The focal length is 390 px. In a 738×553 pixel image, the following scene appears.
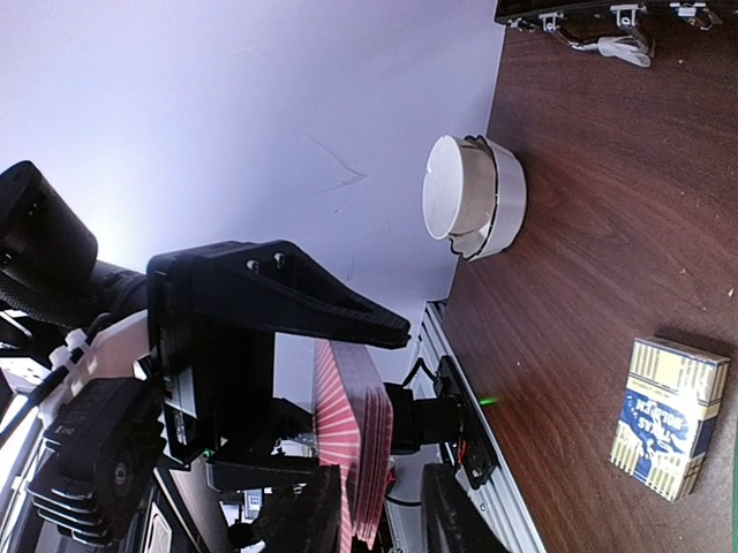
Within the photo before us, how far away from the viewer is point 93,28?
0.36 m

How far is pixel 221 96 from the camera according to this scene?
0.45m

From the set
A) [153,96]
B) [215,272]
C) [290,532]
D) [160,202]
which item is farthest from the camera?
[160,202]

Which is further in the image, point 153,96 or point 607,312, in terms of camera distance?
point 153,96

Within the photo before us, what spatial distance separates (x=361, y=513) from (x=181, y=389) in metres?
0.09

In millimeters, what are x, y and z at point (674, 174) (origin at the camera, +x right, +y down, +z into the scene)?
(195, -65, 198)

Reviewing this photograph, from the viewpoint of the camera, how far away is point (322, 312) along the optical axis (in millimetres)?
135

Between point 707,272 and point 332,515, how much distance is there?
236 millimetres

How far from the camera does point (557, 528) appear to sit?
0.28 meters

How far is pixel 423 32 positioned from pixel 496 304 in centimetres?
35.8

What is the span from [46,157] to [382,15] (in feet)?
1.74

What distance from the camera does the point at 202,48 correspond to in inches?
16.17

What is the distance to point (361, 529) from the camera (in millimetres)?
109

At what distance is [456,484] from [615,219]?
0.26 metres

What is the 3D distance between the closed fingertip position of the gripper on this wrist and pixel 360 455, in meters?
0.01

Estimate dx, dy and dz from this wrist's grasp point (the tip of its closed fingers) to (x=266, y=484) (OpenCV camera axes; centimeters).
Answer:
(-4.9, 3.8, 5.8)

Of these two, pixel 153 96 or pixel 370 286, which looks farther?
pixel 370 286

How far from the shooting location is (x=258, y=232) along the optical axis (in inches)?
21.85

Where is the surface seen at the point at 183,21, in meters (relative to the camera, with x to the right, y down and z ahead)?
(-0.243, -0.322, 0.386)

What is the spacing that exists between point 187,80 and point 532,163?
0.43 metres

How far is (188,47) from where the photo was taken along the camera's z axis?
406mm

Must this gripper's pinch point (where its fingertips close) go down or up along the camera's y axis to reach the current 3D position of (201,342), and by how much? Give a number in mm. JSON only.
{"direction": "up", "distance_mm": 27}

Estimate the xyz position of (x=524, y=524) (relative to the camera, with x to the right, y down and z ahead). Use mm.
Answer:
(156, 262, 330)

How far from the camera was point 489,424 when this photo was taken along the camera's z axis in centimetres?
43.5

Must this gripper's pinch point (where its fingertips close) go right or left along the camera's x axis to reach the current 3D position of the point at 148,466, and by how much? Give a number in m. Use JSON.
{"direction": "left", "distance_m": 0.079}

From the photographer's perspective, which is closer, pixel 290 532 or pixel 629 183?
pixel 290 532

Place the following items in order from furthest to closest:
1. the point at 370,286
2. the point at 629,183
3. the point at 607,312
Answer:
the point at 370,286, the point at 607,312, the point at 629,183
